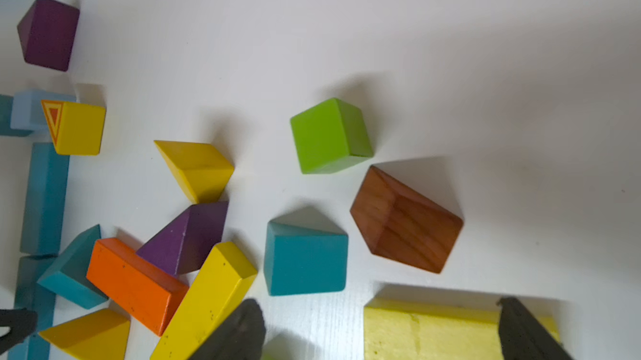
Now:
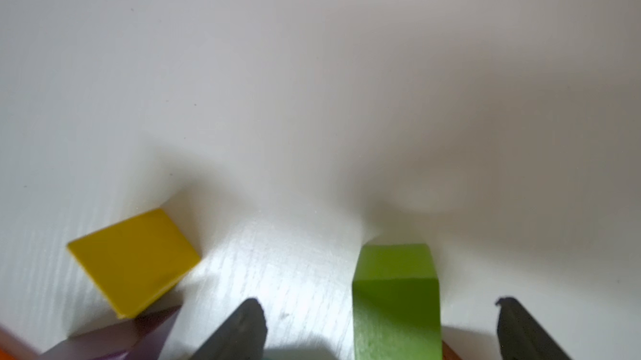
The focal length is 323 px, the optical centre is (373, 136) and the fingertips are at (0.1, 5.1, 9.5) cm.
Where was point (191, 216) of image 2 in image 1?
[227, 145]
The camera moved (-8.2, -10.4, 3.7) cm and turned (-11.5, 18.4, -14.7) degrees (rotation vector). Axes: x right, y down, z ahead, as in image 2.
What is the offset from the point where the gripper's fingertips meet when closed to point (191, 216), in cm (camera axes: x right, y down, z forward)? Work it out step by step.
Match in image 1: (227, 145)
Lens distortion: small
Corrected for the turn = (227, 145) rotated by (11.5, -18.4, 14.7) degrees = (81, 10)
Shift in y = 10 - 216 = -206 px
Pixels from centre = 10 - 136 = -126 px
Depth = (focal length * move down - pixels from centre * move ahead) / shift = (323 * (-10.4) - (-126) * 3.7) / (-206) = (-3359.2 - (-466.2)) / (-206) = -2893 / (-206) = 14.0 cm
Right of the camera: about -7.9 cm
Down from the camera: about 3.3 cm
From the fingertips = (right, down, depth) - fingertips = (-7.9, 3.3, 14.0) - (0.1, 5.1, 9.5) = (-8.0, -1.8, 4.5) cm
Between the fingers? no
